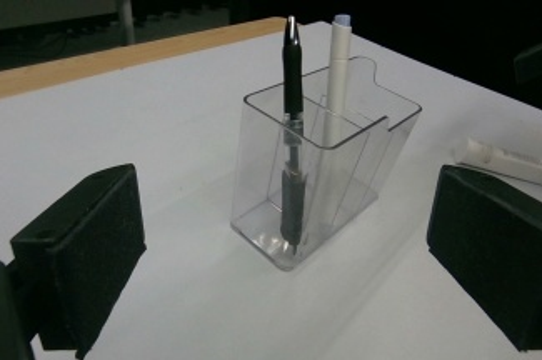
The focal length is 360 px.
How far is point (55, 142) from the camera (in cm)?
31.4
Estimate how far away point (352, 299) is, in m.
0.236
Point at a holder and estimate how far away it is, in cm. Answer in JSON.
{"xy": [349, 144], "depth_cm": 18.9}
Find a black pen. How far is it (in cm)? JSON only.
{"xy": [292, 177], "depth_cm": 19.9}
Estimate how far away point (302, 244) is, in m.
0.232
